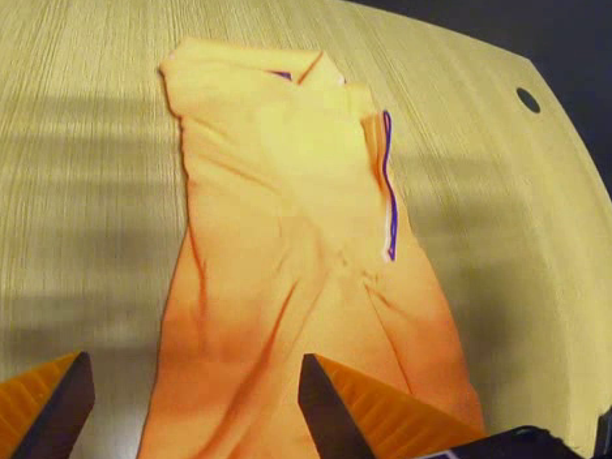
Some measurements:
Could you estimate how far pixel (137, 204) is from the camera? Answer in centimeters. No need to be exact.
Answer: 28 cm.
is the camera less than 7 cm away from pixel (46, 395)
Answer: No.
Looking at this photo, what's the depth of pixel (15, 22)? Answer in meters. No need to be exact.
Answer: 0.31 m.
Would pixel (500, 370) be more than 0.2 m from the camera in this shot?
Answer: Yes.
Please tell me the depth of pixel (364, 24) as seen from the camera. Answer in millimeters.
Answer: 511 mm.
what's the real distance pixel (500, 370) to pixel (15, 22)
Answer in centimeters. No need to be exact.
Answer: 64 cm.
